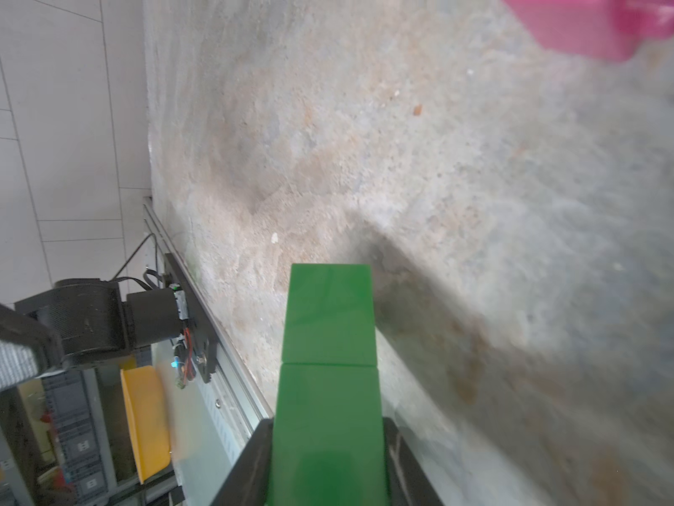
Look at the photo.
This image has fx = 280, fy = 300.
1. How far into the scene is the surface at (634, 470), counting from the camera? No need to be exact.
3 inches
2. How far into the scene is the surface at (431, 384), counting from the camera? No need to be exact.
4 inches
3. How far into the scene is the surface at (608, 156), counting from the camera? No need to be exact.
3 inches
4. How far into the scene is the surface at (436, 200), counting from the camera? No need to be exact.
4 inches
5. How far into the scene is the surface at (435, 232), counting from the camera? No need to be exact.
4 inches
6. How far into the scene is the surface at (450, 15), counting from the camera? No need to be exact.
4 inches
